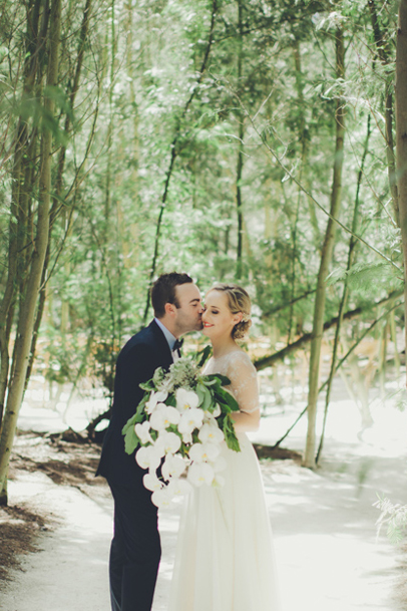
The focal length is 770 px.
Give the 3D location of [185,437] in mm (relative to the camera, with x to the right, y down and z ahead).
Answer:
(-65, 492, 2855)

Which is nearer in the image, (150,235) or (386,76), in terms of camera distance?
(386,76)

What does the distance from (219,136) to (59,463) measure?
3495 mm

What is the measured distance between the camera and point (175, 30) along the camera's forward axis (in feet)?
25.8

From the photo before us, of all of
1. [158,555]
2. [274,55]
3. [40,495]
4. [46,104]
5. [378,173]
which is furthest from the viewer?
[274,55]

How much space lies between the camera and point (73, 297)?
819 cm

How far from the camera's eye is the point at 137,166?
28.1 ft

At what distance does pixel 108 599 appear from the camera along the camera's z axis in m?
3.98

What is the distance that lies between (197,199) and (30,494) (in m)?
4.67

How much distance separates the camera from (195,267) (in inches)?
316

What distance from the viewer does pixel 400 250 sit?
3.80m

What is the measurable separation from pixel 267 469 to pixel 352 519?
1817 millimetres

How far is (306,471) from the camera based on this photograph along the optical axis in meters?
7.58

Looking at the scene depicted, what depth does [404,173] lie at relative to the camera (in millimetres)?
3082

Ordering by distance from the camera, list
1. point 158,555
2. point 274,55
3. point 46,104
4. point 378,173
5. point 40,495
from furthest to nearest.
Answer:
1. point 274,55
2. point 40,495
3. point 378,173
4. point 46,104
5. point 158,555

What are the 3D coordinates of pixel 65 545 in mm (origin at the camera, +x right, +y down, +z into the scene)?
(-903, 1571, 5001)

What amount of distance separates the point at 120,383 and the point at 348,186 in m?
5.71

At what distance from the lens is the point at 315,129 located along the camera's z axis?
7.49m

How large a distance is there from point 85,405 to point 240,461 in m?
9.09

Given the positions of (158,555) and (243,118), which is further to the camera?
(243,118)

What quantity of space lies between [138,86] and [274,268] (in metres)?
2.78

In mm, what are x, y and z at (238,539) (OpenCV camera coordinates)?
(140, 948, 3116)

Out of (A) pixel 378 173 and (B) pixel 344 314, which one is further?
(B) pixel 344 314
